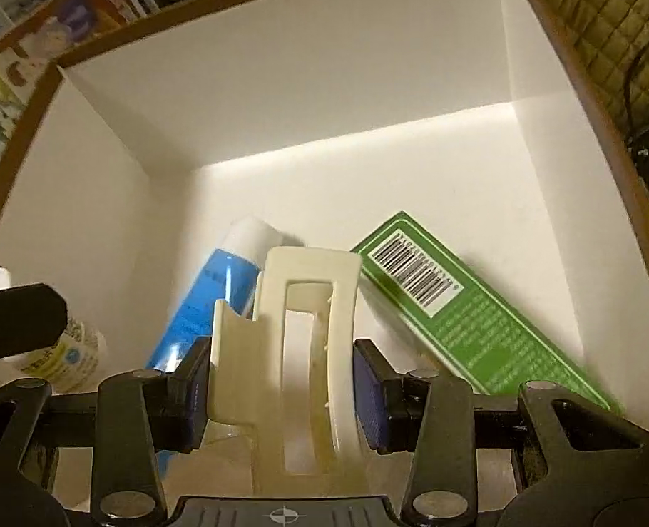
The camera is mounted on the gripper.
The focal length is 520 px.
viewer distance to pixel (202, 107) - 0.295 metres
viewer distance to pixel (602, 272) - 0.166 metres
viewer distance to pixel (454, 8) - 0.240 metres
viewer distance to pixel (81, 307) - 0.261 metres
viewer distance to pixel (147, 437) - 0.075 metres
viewer distance to pixel (264, 323) - 0.140 metres
range pixel (81, 307) to pixel (147, 437) - 0.212 metres
